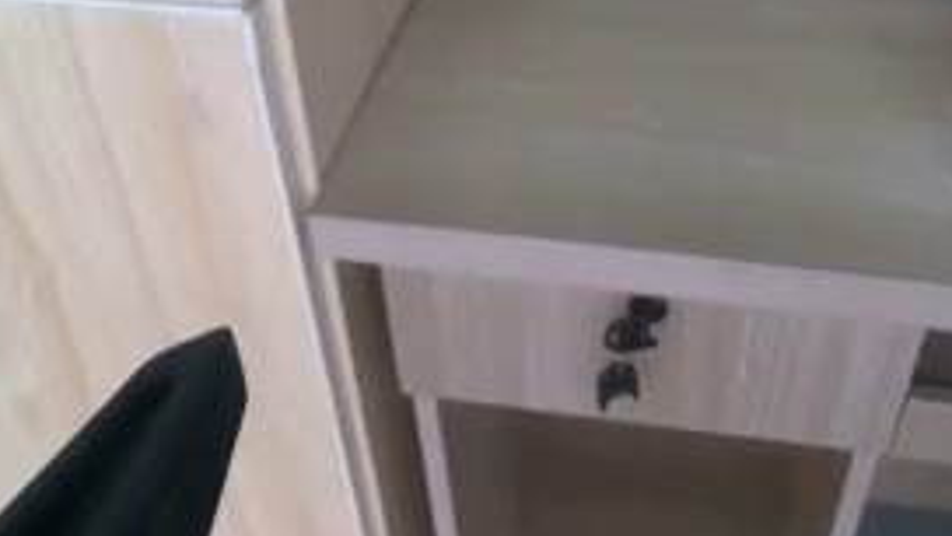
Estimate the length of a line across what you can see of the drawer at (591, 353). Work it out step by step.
Actual span ≈ 28.1 cm
Opposite edges: (393, 331), (905, 390)
Span in pixels = √((905 − 393)² + (390 − 331)²) = 515 px
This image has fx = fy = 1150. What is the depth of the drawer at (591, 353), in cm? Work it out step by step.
Distance = focal length × actual span / span in pixels = 1150 × 28.1 / 515 = 62.7 cm
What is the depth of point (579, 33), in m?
0.68
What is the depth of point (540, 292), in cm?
59.8
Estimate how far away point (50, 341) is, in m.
0.66
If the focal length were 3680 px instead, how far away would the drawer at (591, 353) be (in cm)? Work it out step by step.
Distance = focal length × actual span / span in pixels = 3680 × 28.1 / 515 = 200.8 cm
